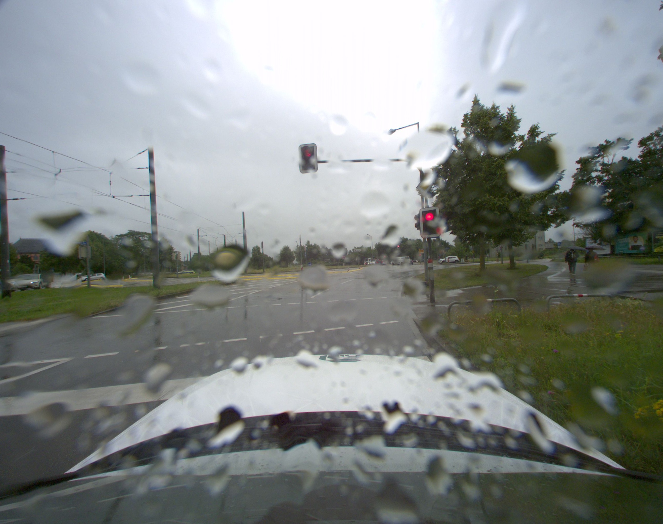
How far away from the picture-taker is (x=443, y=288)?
448 inches

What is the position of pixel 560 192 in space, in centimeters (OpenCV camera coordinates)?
(1831, -547, 2030)

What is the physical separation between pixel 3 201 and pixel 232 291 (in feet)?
47.9

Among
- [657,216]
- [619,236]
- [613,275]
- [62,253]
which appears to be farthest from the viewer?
[62,253]

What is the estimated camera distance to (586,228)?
1396 inches

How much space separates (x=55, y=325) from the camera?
6.60 metres

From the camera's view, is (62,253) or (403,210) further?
(62,253)

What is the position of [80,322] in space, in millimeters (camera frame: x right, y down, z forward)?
(-7392, 1772, 7183)

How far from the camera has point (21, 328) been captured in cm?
630

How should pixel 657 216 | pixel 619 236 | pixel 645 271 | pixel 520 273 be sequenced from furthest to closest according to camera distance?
pixel 619 236 → pixel 657 216 → pixel 520 273 → pixel 645 271

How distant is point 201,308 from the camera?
823 centimetres

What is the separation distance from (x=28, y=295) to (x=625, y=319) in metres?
26.4

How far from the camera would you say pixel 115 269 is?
3071 inches

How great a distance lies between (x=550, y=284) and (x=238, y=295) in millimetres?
13930

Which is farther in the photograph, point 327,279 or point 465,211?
point 327,279

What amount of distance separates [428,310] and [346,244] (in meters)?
38.9

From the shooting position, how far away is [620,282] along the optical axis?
400 inches

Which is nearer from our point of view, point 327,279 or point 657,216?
point 327,279

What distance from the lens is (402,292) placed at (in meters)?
11.1

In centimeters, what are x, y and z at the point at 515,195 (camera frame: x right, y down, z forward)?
(1068, -384, 1482)

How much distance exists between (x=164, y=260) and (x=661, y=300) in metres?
87.6

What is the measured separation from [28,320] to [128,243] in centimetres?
8179

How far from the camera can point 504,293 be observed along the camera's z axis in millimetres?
9269
